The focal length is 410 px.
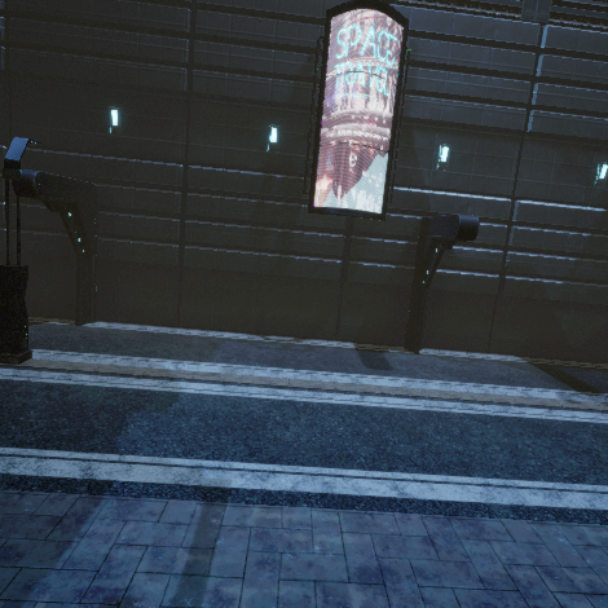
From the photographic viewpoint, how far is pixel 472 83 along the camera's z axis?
14.2 meters

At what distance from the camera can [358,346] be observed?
15496mm

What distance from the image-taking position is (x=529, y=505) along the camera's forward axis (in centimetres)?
679

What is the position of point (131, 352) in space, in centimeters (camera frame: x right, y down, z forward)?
(-511, 142, 1248)

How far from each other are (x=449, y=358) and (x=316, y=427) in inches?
310

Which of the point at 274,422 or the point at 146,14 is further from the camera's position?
the point at 146,14

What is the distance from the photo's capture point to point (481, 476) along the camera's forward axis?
24.6 feet

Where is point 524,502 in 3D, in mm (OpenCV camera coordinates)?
(3653, 3270, 6846)

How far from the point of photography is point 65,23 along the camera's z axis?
13.7 m

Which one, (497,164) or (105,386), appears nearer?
(105,386)

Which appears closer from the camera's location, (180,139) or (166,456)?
(166,456)

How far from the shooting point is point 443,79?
14.1 meters

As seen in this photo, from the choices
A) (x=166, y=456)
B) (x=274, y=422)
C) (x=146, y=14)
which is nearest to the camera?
(x=166, y=456)

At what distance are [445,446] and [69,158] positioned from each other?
48.5ft

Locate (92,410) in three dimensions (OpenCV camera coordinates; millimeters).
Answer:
(-4333, 2177, 8693)

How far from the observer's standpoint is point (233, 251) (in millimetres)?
15076

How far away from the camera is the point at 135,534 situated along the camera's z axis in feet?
18.0

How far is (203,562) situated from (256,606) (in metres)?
0.89

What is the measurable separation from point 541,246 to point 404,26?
9.18 meters

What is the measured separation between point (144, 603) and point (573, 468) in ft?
25.5

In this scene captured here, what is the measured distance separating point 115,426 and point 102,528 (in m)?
2.85

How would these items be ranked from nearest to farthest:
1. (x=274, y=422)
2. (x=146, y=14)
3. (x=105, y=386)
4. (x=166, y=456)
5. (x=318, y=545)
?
(x=318, y=545), (x=166, y=456), (x=274, y=422), (x=105, y=386), (x=146, y=14)

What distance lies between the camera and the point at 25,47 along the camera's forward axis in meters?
13.8
